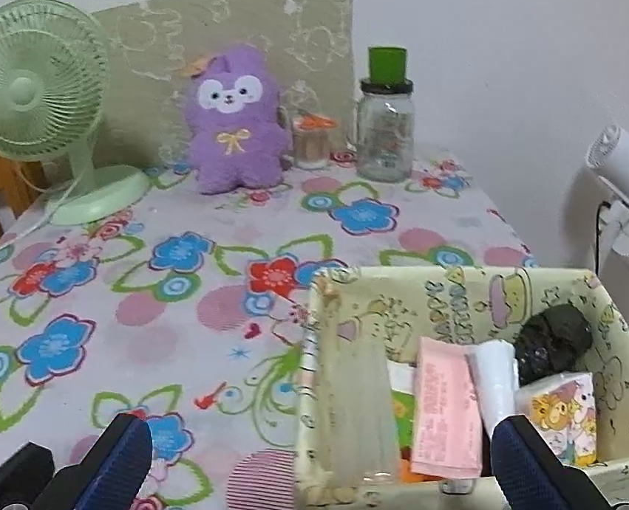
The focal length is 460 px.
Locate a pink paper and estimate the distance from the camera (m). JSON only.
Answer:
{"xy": [446, 418], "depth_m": 0.233}

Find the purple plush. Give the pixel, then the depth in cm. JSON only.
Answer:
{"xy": [236, 122], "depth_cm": 60.2}

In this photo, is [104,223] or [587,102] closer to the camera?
[104,223]

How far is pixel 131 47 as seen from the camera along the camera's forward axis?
639 mm

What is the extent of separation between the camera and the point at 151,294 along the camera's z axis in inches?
17.27

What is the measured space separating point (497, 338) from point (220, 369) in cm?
21.3

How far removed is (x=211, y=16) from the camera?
627mm

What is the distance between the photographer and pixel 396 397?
0.250 m

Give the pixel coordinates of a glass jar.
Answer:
[385,126]

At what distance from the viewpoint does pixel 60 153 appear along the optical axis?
52.8 centimetres

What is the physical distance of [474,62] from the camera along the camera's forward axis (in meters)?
0.684

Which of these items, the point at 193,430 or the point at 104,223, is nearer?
the point at 193,430

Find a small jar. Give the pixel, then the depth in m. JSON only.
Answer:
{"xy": [313, 141], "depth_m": 0.664}

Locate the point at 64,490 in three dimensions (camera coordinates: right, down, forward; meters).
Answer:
(-0.050, 0.046, 0.072)

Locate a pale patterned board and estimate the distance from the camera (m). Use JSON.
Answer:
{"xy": [250, 19], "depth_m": 0.635}

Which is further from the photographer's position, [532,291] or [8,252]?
[8,252]

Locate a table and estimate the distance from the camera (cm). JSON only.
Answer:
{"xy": [191, 336], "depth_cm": 38.3}

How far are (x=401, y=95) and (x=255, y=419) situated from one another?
0.454 metres

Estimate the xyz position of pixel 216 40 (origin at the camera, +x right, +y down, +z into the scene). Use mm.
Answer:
(-153, -340, 648)

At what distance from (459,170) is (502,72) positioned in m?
0.209

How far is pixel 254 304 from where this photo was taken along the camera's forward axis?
420 mm

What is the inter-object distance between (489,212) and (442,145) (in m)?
0.247

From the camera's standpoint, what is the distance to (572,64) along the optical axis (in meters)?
0.679
